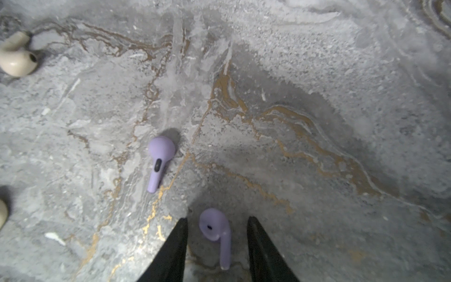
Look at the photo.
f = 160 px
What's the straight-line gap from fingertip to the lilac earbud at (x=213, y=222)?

Approximately 0.2 in.

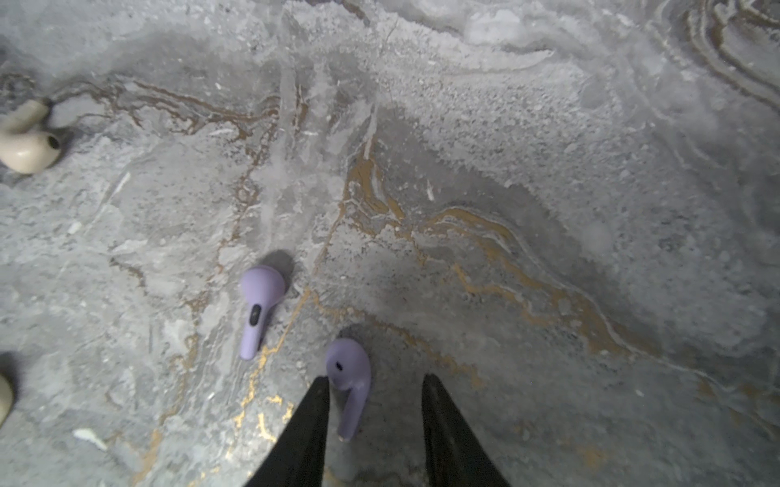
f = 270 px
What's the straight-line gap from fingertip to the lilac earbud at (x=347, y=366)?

Approximately 0.6 in.

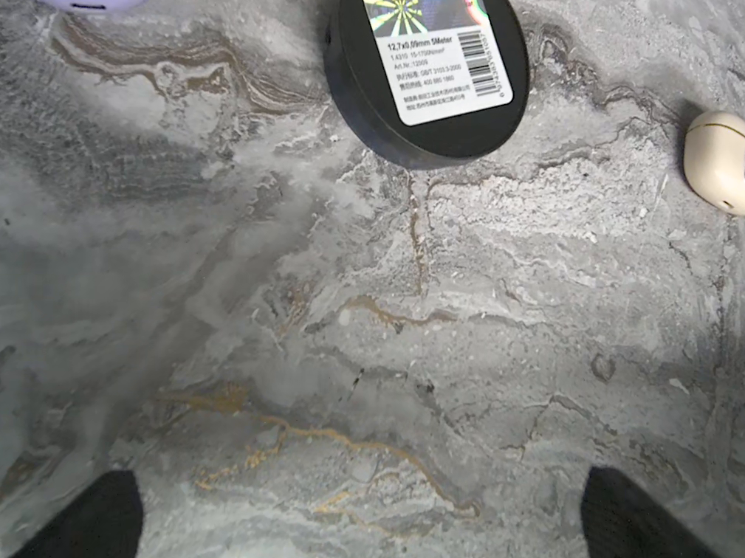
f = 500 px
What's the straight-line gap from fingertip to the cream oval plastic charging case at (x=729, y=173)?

Approximately 10.0 in.

